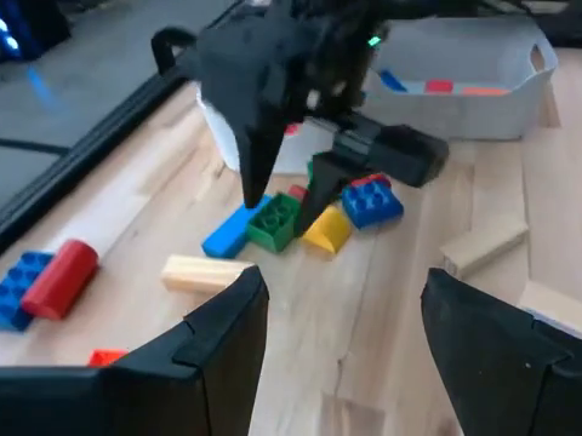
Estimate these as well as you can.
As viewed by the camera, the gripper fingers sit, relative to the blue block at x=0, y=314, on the right.
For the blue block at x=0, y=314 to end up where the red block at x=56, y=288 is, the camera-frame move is 1.3 in to the right, 0.7 in up and 0.5 in forward.
